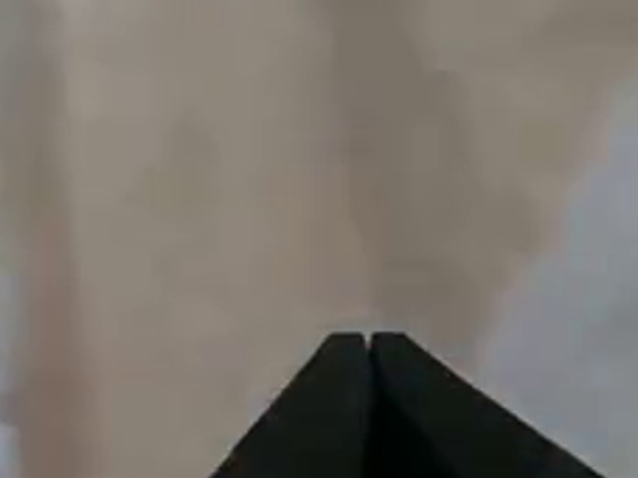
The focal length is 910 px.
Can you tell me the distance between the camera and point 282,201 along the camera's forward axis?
189 mm

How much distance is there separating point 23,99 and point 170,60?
1.56 inches

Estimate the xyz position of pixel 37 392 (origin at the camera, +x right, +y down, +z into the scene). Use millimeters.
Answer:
(-62, 34, 199)

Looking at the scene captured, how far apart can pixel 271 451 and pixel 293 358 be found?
0.352 feet

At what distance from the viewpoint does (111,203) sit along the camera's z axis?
0.202 meters

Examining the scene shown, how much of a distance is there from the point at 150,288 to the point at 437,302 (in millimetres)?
62

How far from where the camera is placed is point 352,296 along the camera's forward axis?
179mm

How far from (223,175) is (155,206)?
0.017 meters

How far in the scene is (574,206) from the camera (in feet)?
0.554

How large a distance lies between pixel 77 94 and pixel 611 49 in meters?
0.118

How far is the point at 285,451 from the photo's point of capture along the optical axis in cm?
7.4

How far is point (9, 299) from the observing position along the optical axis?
206mm

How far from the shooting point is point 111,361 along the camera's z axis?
0.195m

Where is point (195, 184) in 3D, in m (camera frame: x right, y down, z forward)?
(-0.027, -0.012, 0.196)

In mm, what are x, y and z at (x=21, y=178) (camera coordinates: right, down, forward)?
(-70, -14, 212)

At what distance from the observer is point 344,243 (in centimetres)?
18.2

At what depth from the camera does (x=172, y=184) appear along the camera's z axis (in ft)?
0.649

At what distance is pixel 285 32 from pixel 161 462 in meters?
0.094
